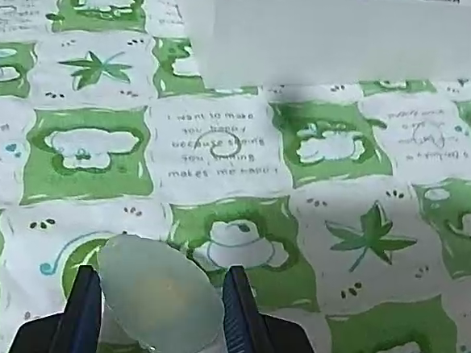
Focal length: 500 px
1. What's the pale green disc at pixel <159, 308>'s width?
about 1.0 inches
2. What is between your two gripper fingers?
A pale, rounded, translucent-looking object.
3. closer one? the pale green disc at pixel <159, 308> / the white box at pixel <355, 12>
the pale green disc
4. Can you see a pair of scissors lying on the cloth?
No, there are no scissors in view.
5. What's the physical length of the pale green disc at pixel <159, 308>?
about 1.6 inches
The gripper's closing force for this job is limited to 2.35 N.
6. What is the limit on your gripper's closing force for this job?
The closing force is limited to 2.35 N.
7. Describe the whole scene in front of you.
A patterned cloth with green and white squares covers the surface, printed with leaves, hats, swirls and some text. A pale rounded object is at the bottom between two dark gripper fingers. A plain white object lies across the upper right.
